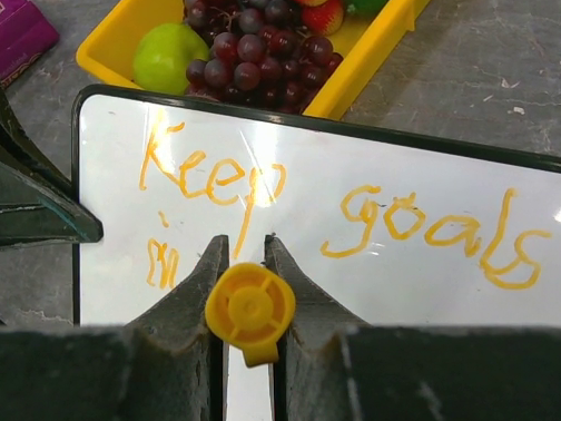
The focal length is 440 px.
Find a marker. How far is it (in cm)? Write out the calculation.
Location: (249, 309)
Edges: (207, 297), (287, 329)
Size in the image = sqrt((287 - 207)**2 + (329 - 297)**2) = 86 px
Real size ~ 1.5 cm
Distance from the camera = focal length * real size / size in the image = 440 * 1.5 / 86 = 7.7 cm
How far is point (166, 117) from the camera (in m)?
0.226
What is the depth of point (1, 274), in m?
0.406
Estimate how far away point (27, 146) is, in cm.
27.0
